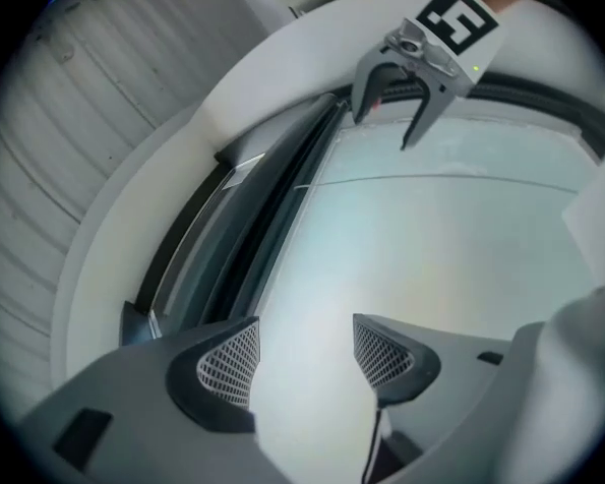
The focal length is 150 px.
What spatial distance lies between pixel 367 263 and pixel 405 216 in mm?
87

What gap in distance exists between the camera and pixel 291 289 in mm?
203

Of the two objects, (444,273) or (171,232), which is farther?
(171,232)

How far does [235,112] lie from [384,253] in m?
0.82

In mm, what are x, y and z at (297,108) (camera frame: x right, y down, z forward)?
(-21, -462, 436)

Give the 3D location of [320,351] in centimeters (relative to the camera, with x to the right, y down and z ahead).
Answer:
(1.9, 11.6, 14.1)

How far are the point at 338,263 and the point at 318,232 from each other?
65mm

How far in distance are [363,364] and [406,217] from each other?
0.18m

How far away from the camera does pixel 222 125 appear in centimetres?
62.7

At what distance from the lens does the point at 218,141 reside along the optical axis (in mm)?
722

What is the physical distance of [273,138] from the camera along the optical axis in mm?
569

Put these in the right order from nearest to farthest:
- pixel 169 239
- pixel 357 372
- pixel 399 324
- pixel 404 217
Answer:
pixel 399 324
pixel 357 372
pixel 404 217
pixel 169 239

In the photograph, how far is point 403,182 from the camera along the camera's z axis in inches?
8.39

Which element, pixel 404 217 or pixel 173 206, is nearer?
pixel 404 217

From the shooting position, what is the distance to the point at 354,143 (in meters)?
0.34

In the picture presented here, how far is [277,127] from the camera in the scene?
1.706 ft

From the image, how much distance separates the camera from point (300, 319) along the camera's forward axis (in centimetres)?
17.2
